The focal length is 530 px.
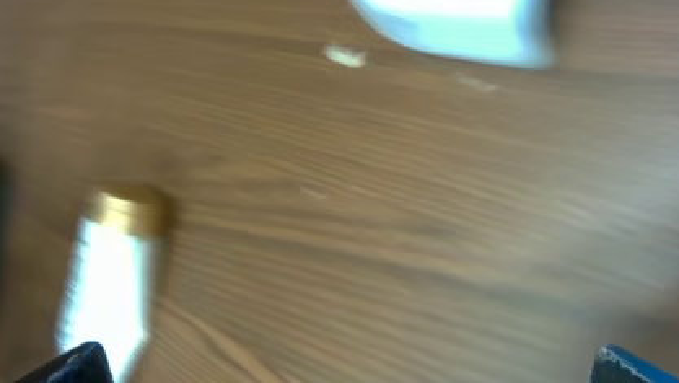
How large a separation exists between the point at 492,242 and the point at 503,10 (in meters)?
0.114

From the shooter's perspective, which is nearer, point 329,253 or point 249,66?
point 329,253

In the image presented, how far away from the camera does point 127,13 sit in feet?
1.557

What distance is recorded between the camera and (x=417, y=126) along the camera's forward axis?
0.301 m

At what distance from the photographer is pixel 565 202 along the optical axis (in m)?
0.253

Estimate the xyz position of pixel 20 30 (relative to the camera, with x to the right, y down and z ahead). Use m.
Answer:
(-0.358, -0.181, 0.589)

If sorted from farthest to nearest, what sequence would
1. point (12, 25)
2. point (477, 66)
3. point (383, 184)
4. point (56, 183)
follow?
1. point (12, 25)
2. point (56, 183)
3. point (383, 184)
4. point (477, 66)

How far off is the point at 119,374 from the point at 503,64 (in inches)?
14.46

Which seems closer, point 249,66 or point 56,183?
point 249,66

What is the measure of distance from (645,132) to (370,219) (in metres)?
0.149

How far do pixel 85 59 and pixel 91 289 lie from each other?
9.26 inches

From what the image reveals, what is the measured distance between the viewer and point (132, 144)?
449 millimetres

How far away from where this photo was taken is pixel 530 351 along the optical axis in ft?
0.839

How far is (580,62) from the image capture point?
0.255 m

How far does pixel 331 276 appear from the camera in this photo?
324 mm

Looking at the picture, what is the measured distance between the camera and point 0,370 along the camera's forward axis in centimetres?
53.0

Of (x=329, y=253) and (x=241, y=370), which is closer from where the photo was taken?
(x=329, y=253)

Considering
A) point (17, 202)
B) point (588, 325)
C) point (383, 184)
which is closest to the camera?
point (588, 325)

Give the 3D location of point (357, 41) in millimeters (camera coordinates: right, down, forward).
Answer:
(11, -95, 331)

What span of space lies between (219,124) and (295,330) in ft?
0.527

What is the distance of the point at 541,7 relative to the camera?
0.823ft

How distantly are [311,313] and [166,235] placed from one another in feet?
0.490

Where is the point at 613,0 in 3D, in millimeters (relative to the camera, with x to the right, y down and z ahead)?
(132, -92, 250)
